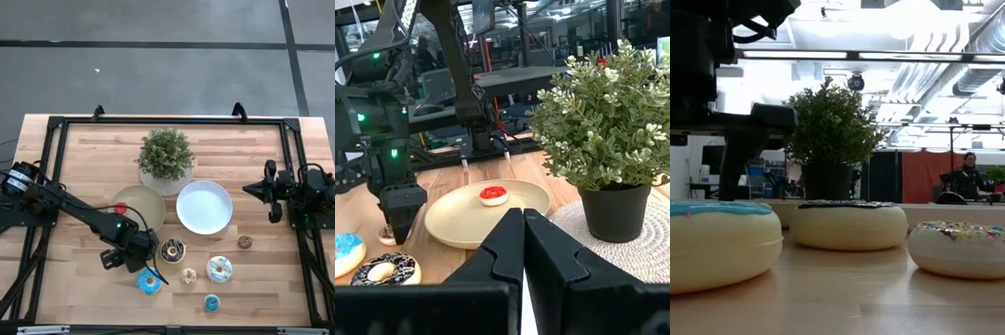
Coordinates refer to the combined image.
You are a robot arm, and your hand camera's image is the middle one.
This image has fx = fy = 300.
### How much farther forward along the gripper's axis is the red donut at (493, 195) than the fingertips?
approximately 0.381m

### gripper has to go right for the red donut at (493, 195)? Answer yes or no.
no

